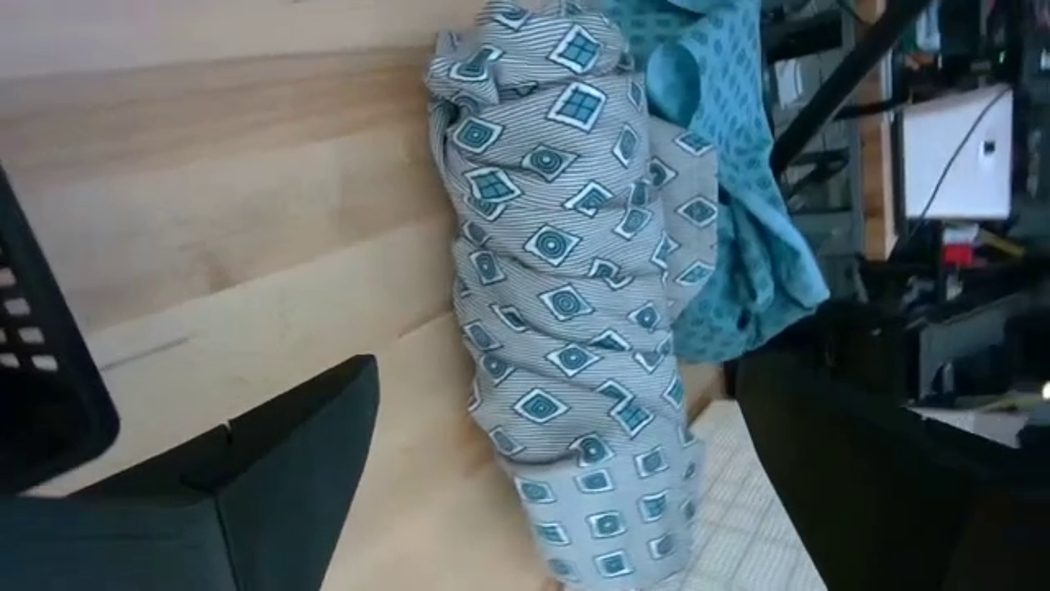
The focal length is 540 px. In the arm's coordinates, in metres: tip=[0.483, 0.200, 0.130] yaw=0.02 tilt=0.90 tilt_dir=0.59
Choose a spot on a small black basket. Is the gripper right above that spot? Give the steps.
Small black basket: at (59, 426)
Spot straight below the gripper: (280, 362)
Offset right in the picture ≈ -0.070 m
Offset up in the picture ≈ -0.011 m
Picture right, in the arm's axes = (cos(yaw), sin(yaw)) = (cos(0.02), sin(0.02)) = (1.000, 0.020)
Picture up, in the arm's axes = (-sin(yaw), cos(yaw)) = (-0.020, 1.000)
Move = offset right × picture right + offset up × picture up = -0.070 × (1.000, 0.020) + (-0.011) × (-0.020, 1.000) = (-0.070, -0.012) m
Goal = tip + move = (0.483, 0.200) + (-0.070, -0.012) = (0.413, 0.188) m
Length of the move = √((-0.070)² + (-0.012)²) = 0.071 m
Lined up (within 0.02 m)? 0.071 ≥ 0.02, so no
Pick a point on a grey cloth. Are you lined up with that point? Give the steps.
Grey cloth: at (581, 183)
Spot straight below the gripper: (280, 362)
Offset right in the picture ≈ 0.080 m
Offset up in the picture ≈ 0.071 m
Picture right, in the arm's axes = (cos(yaw), sin(yaw)) = (cos(0.02), sin(0.02)) = (1.000, 0.020)
Picture up, in the arm's axes = (-sin(yaw), cos(yaw)) = (-0.020, 1.000)
Move = offset right × picture right + offset up × picture up = 0.080 × (1.000, 0.020) + 0.071 × (-0.020, 1.000) = (0.079, 0.073) m
Goal = tip + move = (0.483, 0.200) + (0.079, 0.073) = (0.562, 0.273) m
Length of the move = √(0.079² + 0.073²) = 0.108 m
Lined up (within 0.02 m)? 0.108 ≥ 0.02, so no
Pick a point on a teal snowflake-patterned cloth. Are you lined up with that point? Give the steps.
Teal snowflake-patterned cloth: at (694, 35)
Spot straight below the gripper: (280, 362)
Offset right in the picture ≈ 0.162 m
Offset up in the picture ≈ 0.164 m
Picture right, in the arm's axes = (cos(yaw), sin(yaw)) = (cos(0.02), sin(0.02)) = (1.000, 0.020)
Picture up, in the arm's axes = (-sin(yaw), cos(yaw)) = (-0.020, 1.000)
Move = offset right × picture right + offset up × picture up = 0.162 × (1.000, 0.020) + 0.164 × (-0.020, 1.000) = (0.159, 0.167) m
Goal = tip + move = (0.483, 0.200) + (0.159, 0.167) = (0.642, 0.367) m
Length of the move = √(0.159² + 0.167²) = 0.231 m
Lined up (within 0.02 m)? 0.231 ≥ 0.02, so no
